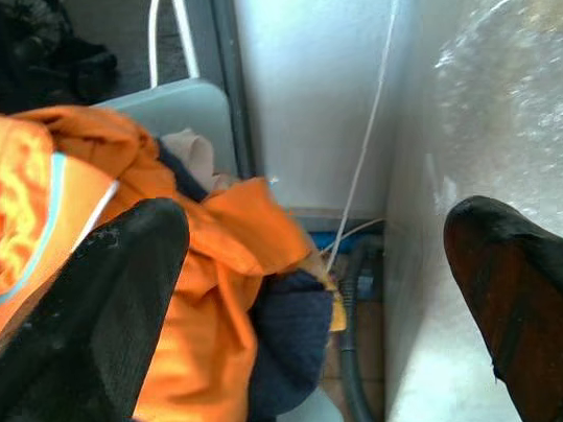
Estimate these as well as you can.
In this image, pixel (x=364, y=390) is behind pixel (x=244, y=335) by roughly 62 cm.
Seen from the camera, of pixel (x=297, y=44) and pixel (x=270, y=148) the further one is pixel (x=270, y=148).
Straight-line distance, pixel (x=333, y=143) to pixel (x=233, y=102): 25 cm.
